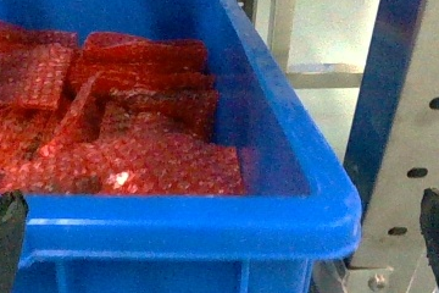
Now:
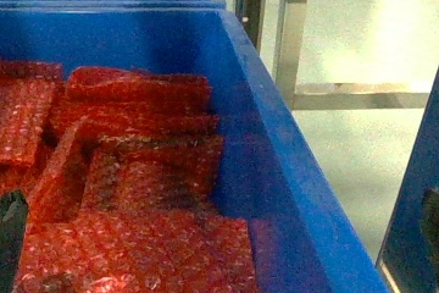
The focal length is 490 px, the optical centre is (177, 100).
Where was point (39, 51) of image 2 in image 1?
[56, 22]
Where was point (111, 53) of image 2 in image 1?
[119, 25]
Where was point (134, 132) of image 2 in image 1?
[141, 87]
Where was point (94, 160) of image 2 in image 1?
[107, 109]
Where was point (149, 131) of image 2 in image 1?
[154, 86]
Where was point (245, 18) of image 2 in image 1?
[240, 3]
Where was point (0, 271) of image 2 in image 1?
on the gripper
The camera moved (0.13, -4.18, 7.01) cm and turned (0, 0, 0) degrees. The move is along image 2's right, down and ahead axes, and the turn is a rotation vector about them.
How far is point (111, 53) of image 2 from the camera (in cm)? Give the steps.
Match in image 1: (119, 25)
Lens distortion: small
Corrected for the turn = (119, 25) rotated by (0, 0, 0) degrees = (119, 25)
Disparity in y = 25 - 53 = -28 px
Pixels from centre = 25 - 100 = -75 px
Depth = (focal length · move down - pixels from centre · move ahead) / disparity = (490 · (-4.18) - (-75) · 7.01) / (-28) = (-2048.2 - (-525.75)) / (-28) = -1522.45 / (-28) = 54.4 cm
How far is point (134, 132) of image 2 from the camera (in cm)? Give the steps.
Match in image 1: (141, 87)
Lens distortion: small
Corrected for the turn = (141, 87) rotated by (0, 0, 0) degrees = (141, 87)
Disparity in y = 87 - 132 = -45 px
Pixels from centre = 87 - 100 = -13 px
Depth = (focal length · move down - pixels from centre · move ahead) / disparity = (490 · (-4.18) - (-13) · 7.01) / (-45) = (-2048.2 - (-91.13)) / (-45) = -1957.07 / (-45) = 43.5 cm
